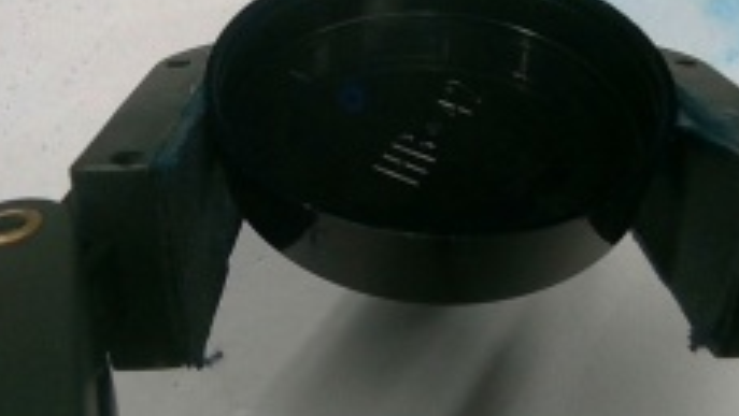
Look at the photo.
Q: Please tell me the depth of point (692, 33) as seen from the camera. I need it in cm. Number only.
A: 14.4
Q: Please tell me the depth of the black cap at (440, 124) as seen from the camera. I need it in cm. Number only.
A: 10.2
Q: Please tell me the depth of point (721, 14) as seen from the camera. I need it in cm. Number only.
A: 14.5
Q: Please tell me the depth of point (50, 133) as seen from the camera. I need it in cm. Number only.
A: 14.9
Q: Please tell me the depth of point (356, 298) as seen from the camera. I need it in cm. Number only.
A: 13.0
